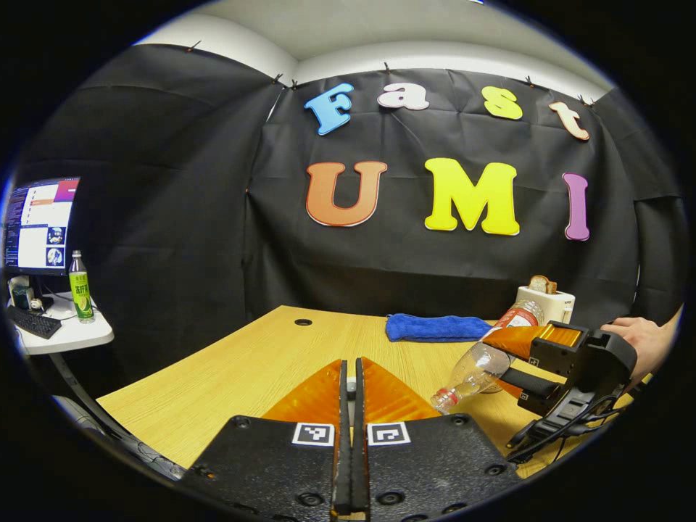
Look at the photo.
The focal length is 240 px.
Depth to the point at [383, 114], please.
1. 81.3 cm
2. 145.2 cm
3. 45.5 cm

1. 81.3 cm

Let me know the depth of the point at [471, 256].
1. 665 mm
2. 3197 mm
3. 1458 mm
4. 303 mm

1. 665 mm

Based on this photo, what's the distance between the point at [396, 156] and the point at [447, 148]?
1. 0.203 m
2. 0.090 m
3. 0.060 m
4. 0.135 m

1. 0.203 m

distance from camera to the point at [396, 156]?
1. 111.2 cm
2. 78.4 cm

2. 78.4 cm

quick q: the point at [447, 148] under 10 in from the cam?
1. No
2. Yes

1. No

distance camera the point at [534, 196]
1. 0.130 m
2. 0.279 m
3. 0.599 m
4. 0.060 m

3. 0.599 m

